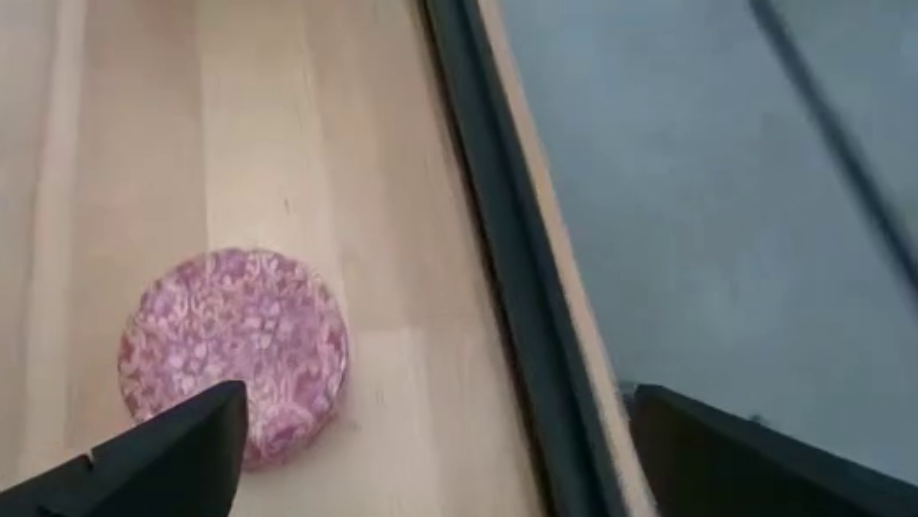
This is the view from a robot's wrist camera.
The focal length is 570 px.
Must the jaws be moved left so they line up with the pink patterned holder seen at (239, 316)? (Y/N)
Y
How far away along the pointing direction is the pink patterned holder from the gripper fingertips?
Still 5.4 cm.
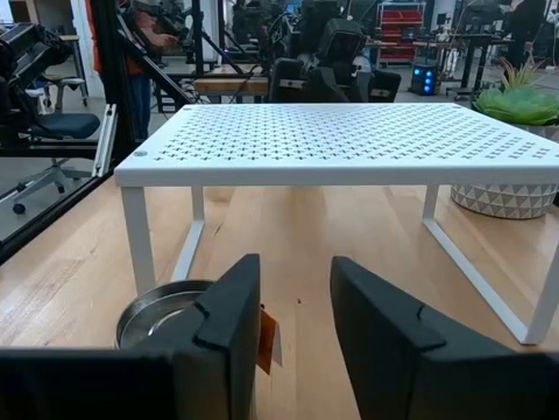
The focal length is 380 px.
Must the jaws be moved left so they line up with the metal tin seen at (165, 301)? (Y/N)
Y
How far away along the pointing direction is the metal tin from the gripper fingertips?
Still 9.4 cm.
